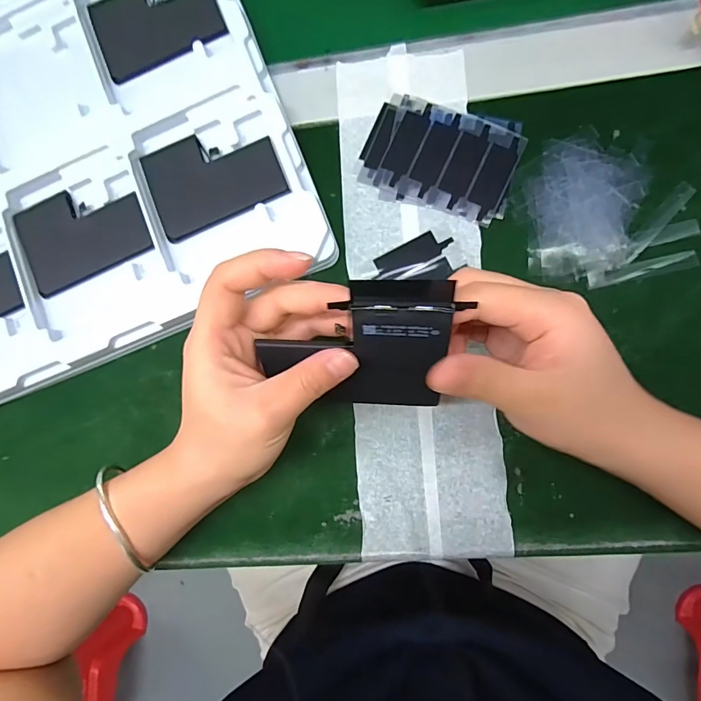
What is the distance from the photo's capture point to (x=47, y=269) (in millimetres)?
296

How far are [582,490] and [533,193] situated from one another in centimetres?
19.1

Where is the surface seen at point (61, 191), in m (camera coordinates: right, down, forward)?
(-0.205, -0.112, 0.301)

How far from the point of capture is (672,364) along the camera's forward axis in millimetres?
247

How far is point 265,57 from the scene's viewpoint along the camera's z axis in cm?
31.2

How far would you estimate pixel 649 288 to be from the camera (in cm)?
25.8

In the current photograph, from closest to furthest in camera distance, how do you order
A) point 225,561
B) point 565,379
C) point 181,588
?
point 565,379
point 225,561
point 181,588

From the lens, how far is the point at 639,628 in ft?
2.859

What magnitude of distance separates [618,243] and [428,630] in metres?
0.289

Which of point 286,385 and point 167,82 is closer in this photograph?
point 286,385

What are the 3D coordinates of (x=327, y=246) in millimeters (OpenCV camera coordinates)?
(-15, -66, 274)

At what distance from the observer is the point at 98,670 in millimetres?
816

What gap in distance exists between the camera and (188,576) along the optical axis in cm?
99.6

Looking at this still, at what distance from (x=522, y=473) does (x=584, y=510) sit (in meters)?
0.041

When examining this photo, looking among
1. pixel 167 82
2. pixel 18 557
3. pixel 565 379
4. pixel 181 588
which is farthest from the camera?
pixel 181 588

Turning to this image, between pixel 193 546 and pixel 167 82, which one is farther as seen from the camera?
pixel 167 82

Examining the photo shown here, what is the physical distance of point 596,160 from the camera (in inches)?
10.77

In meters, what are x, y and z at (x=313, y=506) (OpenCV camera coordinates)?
(-0.024, 0.102, 0.259)

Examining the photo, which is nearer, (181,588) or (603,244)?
(603,244)

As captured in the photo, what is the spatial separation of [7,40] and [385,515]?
44.1 centimetres

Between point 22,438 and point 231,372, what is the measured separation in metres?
0.220

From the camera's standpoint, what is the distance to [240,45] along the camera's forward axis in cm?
29.5
